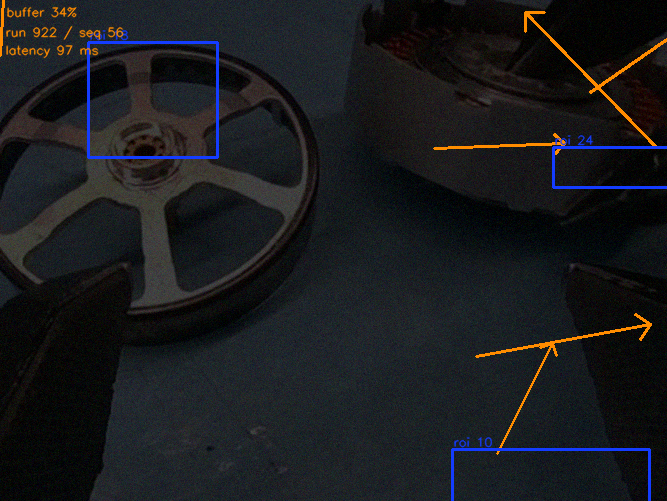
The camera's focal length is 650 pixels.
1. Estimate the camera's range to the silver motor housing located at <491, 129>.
The silver motor housing located at <491, 129> sits about 5.8 inches away.
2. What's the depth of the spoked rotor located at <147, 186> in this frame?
Maybe 5.9 inches.
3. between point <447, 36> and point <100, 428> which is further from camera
Point <447, 36> is the farther one.
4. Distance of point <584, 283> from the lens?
3.9 inches or so.
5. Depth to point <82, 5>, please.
Its depth is about 11.5 inches.
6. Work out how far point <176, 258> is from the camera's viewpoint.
I'd say 6.7 inches.
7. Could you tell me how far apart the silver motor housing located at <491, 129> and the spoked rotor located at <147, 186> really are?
~3.2 inches
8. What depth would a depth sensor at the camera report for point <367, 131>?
Around 6.8 inches.
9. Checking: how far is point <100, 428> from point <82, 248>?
Around 3.7 inches, point to point.
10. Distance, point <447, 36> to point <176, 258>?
3.9 inches
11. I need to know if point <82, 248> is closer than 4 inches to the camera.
no
